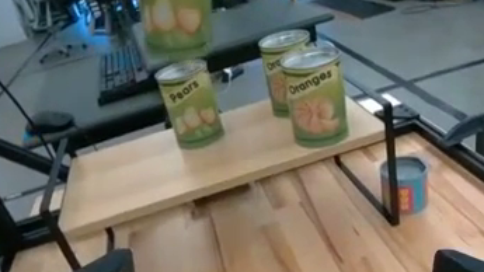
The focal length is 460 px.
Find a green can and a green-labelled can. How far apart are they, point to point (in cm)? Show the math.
Green can: at (184, 79), depth: about 55.4 cm
Green-labelled can: at (284, 42), depth: about 58.2 cm
Difference in the image plane: about 13.4 cm
Depth difference = 58.2 - 55.4 = 2.8 cm
Distance = sqrt(difference in the image plane^2 + depth difference^2) = sqrt(13.4^2 + 2.8^2) = 13.7 cm
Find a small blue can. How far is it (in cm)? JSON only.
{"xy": [411, 168], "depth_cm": 61.8}
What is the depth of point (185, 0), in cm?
46.4
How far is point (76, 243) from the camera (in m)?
0.748
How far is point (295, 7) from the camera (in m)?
1.198
